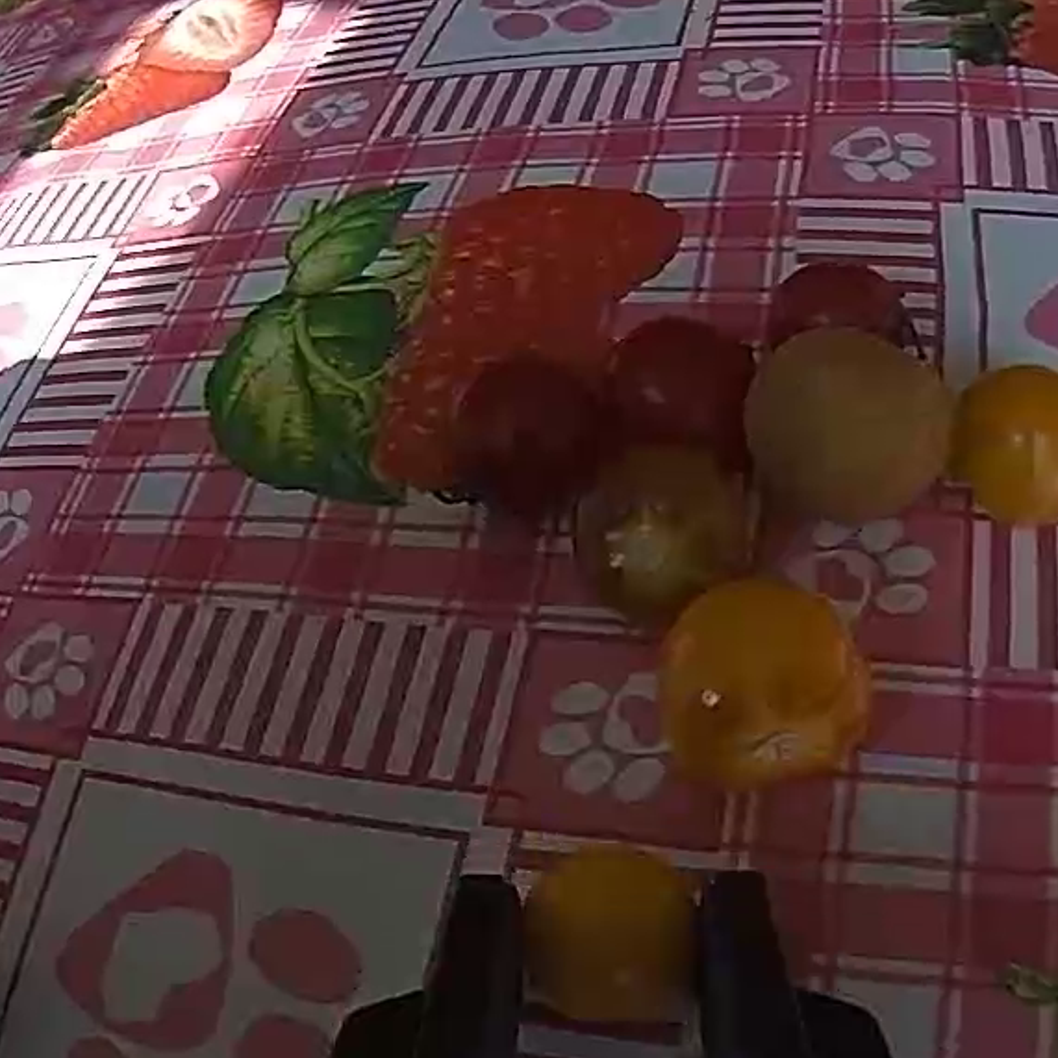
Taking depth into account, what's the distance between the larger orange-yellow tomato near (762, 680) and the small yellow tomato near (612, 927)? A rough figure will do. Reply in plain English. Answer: Estimated: 3 cm.
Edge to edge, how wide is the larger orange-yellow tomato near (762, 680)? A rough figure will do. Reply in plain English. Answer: I'd say 2 cm.
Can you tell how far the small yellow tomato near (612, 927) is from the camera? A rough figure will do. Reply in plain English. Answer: The small yellow tomato near (612, 927) sits about 12 cm away.
